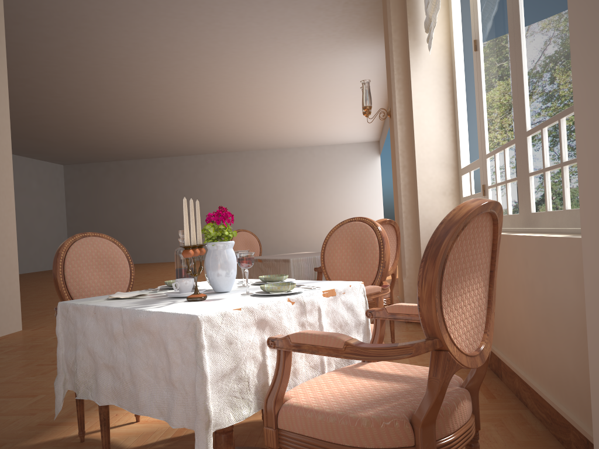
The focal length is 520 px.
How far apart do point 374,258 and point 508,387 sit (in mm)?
1035

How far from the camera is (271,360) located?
1.51 meters

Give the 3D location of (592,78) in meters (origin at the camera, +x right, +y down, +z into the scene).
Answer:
(0.46, -0.24, 0.81)

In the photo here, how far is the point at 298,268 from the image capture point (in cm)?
386

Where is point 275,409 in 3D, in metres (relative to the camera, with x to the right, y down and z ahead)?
(-0.06, 0.47, 1.36)

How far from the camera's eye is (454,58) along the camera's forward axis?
14.1ft

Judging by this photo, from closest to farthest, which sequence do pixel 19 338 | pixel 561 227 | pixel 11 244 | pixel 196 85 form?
1. pixel 561 227
2. pixel 19 338
3. pixel 11 244
4. pixel 196 85

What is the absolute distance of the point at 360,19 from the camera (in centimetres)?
779

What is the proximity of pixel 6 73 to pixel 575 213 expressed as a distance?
18.5 ft

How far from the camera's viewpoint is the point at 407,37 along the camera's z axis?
14.8 feet

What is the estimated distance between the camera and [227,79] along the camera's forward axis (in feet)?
34.0

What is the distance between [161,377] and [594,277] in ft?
3.59

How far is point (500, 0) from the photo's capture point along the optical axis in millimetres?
2974

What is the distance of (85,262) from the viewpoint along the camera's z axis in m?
2.38

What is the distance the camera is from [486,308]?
1383mm

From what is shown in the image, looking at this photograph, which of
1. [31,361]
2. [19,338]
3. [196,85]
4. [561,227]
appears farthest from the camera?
[196,85]

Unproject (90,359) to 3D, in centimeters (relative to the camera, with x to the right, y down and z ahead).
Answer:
(-67, 41, 167)

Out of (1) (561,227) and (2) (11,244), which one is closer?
(1) (561,227)

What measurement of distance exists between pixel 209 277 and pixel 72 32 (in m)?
7.28

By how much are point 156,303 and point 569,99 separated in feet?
5.90

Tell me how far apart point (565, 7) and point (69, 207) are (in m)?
20.8

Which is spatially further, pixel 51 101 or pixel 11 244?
pixel 51 101

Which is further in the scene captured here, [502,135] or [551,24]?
[502,135]
